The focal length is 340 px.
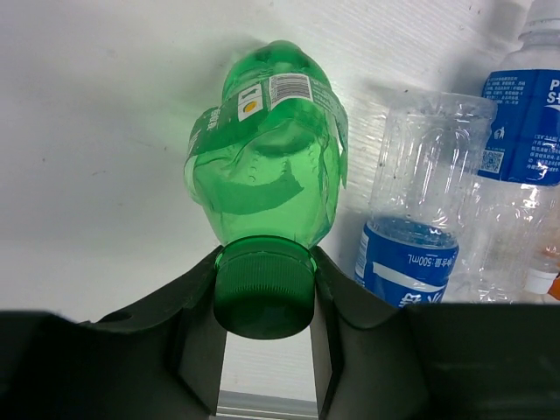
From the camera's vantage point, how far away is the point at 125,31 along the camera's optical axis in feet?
0.64

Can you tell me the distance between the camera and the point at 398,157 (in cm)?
25.4

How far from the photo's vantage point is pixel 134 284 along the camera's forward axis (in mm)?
243

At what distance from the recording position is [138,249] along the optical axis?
23.5 centimetres

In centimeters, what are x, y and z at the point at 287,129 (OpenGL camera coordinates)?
(0.2, 2.9, -11.7)

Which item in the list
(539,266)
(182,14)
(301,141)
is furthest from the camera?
(539,266)

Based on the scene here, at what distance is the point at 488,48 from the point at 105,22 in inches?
10.01

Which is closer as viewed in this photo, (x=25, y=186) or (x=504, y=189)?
(x=25, y=186)

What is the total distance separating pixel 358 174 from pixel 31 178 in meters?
0.21

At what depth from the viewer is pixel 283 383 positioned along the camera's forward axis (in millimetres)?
300

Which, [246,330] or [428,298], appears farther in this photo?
[428,298]

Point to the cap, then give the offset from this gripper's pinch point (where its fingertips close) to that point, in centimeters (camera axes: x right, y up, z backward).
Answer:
(262, 290), offset (0.0, -0.5, 5.3)

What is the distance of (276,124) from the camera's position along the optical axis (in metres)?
0.12

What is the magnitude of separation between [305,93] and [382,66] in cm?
12.2

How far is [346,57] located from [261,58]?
79mm

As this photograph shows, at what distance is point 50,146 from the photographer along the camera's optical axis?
0.20 metres

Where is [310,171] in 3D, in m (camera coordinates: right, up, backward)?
(0.009, 0.015, -0.116)

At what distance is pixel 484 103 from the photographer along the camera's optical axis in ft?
0.73
